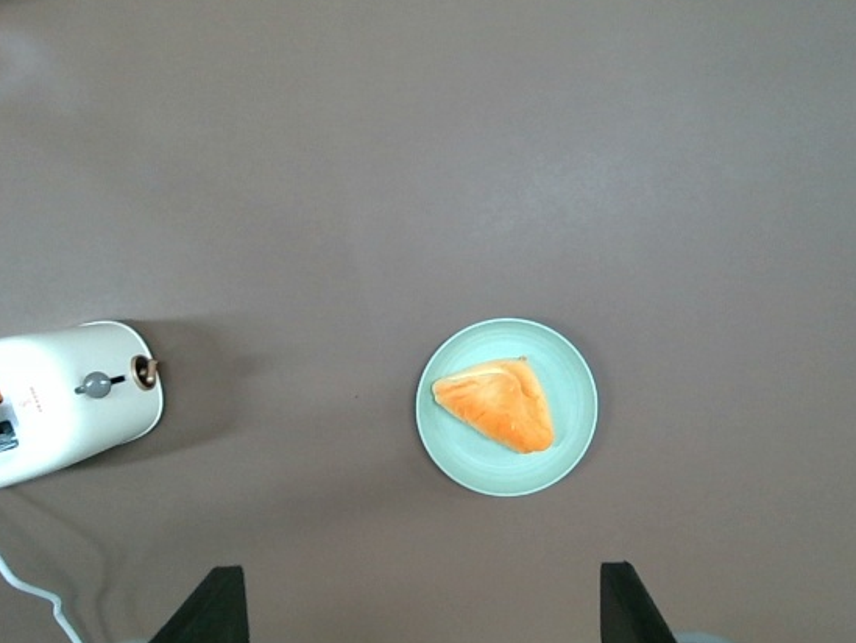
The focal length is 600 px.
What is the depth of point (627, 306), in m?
0.671
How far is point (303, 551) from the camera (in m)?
0.709
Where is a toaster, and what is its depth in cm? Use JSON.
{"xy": [49, 398], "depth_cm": 52.4}
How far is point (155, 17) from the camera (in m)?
0.639
